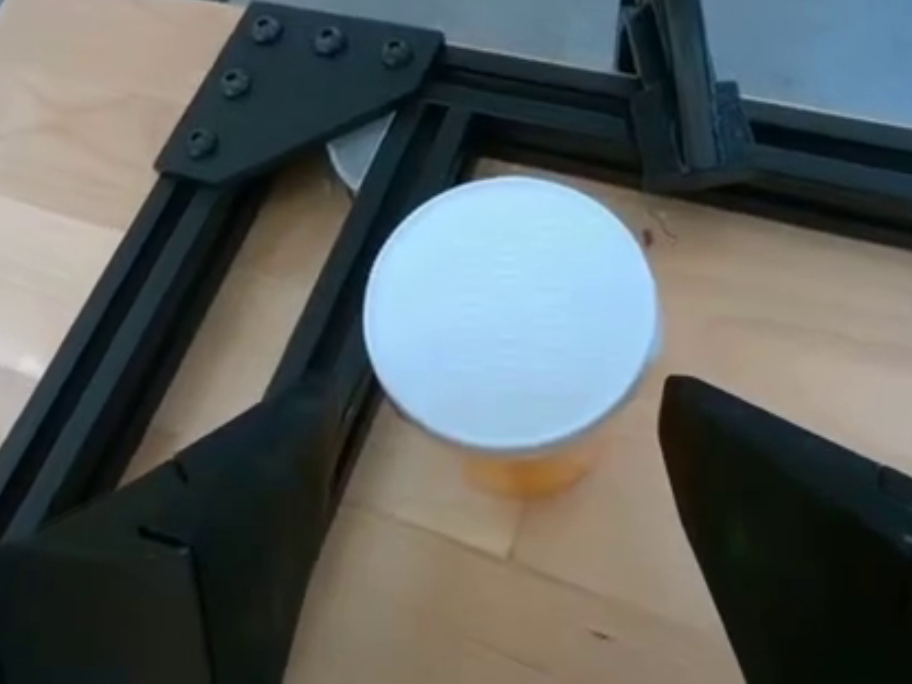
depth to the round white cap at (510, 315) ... 11 cm.
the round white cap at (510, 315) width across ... 5 cm.
